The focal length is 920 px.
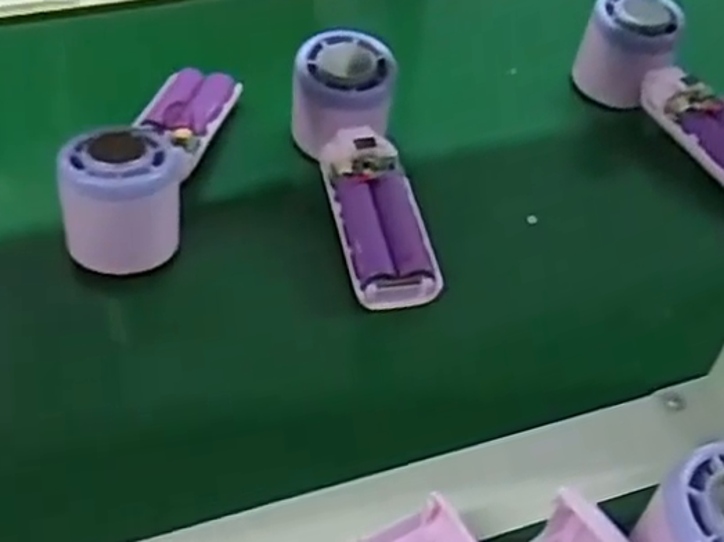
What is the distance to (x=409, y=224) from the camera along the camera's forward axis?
468 mm

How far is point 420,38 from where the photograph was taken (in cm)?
73.1

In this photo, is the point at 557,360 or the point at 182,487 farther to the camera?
the point at 182,487

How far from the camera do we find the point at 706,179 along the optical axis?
531 mm

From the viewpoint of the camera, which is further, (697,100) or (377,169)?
(697,100)

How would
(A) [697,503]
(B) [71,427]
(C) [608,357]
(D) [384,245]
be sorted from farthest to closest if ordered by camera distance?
(B) [71,427] → (C) [608,357] → (D) [384,245] → (A) [697,503]

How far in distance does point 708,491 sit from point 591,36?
1.095 ft

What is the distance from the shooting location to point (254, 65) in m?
0.72

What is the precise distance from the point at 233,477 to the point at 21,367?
0.542ft

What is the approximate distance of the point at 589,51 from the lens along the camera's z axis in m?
0.58

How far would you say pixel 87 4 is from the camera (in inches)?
24.61

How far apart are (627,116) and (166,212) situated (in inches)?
11.89

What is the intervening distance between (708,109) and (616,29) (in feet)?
0.24

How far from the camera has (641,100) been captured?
22.14 inches

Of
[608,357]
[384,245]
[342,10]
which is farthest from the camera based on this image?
[342,10]

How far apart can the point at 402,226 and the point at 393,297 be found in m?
0.04

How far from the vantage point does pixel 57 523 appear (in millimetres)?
613

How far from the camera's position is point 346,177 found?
48.0 centimetres

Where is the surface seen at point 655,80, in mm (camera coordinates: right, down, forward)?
(176, -115, 559)

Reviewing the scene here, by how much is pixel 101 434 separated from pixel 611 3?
1.431ft

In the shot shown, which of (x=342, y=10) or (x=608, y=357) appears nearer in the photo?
(x=608, y=357)

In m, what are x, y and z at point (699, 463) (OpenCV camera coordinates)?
(0.122, 0.070, 0.336)

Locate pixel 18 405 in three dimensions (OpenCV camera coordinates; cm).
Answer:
(-23.3, 9.2, 61.4)
